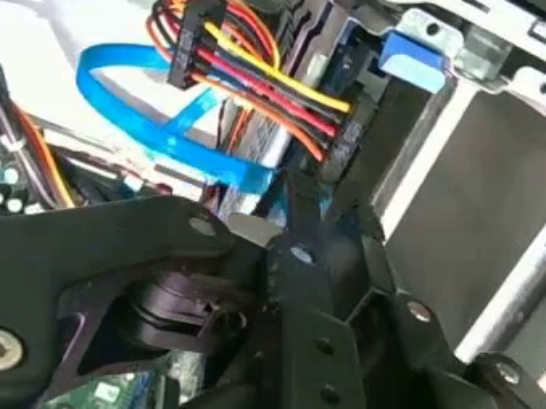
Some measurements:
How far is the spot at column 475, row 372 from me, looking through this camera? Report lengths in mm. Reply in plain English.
Looking through the camera, the spot at column 475, row 372 is about 116 millimetres away.
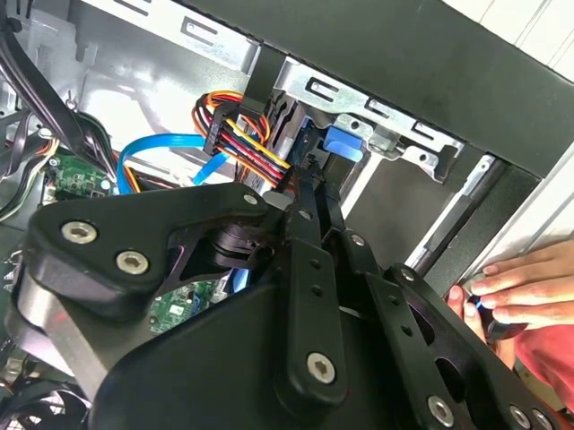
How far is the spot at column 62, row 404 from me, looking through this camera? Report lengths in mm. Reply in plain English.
Looking through the camera, the spot at column 62, row 404 is about 346 millimetres away.
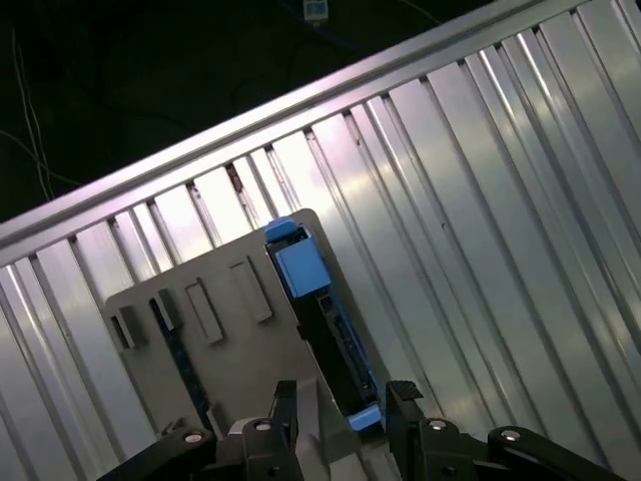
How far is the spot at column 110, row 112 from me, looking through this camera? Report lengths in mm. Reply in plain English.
Looking through the camera, the spot at column 110, row 112 is about 1204 millimetres away.
